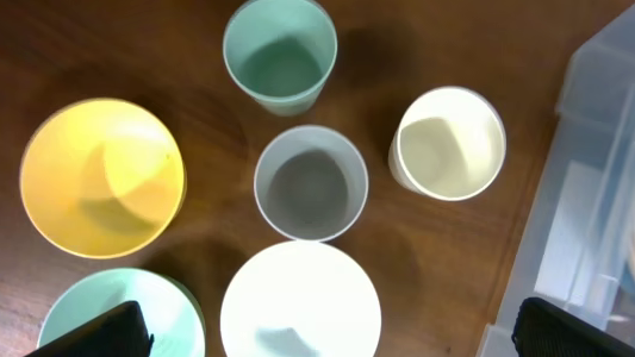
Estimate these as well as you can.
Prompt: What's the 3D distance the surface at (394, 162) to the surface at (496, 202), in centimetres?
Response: 12.0 centimetres

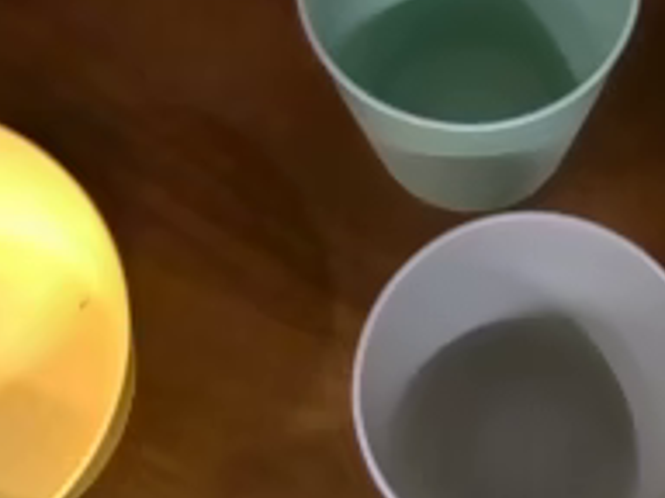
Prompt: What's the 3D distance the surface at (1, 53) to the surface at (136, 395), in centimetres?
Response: 11.2 centimetres

